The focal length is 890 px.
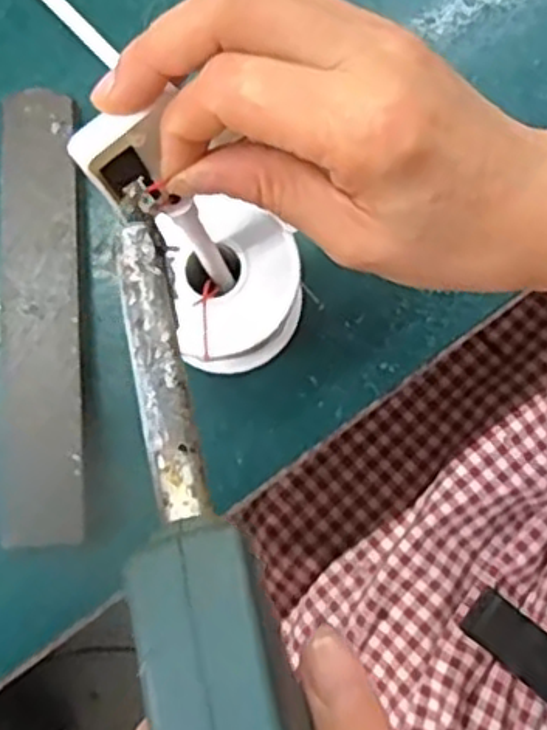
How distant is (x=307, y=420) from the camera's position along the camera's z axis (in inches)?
15.68

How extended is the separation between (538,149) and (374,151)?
0.216 feet

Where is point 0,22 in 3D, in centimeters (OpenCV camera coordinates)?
(-13.6, -17.1, 42.0)

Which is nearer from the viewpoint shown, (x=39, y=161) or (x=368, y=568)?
(x=39, y=161)

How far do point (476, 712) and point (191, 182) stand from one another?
13.28 inches

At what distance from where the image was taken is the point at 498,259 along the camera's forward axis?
0.828 ft

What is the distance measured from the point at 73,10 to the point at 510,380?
0.308 metres

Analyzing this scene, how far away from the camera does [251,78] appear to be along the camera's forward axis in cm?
22.5

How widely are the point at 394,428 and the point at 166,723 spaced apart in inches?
14.33

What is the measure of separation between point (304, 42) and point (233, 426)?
0.205m

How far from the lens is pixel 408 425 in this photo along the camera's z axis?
1.746ft

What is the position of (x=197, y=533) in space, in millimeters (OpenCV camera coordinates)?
(-16, 35, 197)

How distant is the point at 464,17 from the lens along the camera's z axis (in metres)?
0.410

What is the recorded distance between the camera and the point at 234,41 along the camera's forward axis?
0.228 meters

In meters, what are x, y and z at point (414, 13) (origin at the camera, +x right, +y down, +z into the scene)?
(0.070, -0.174, 0.416)

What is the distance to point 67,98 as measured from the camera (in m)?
0.403

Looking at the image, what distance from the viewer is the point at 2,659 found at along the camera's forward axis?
0.390 m

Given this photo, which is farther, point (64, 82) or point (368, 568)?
point (368, 568)

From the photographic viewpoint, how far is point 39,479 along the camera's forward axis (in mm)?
381

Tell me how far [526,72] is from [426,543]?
0.827 feet
